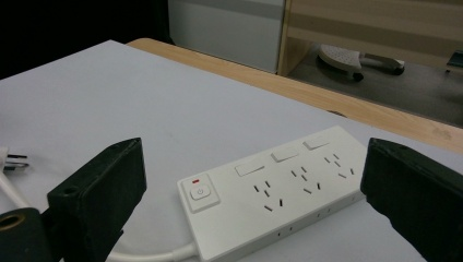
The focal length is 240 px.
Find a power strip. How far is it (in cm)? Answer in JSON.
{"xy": [277, 190], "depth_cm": 22.9}
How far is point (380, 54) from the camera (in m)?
1.23
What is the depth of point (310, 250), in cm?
21.0
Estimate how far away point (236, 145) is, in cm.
31.0
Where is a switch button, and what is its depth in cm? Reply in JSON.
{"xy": [201, 192], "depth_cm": 22.7}
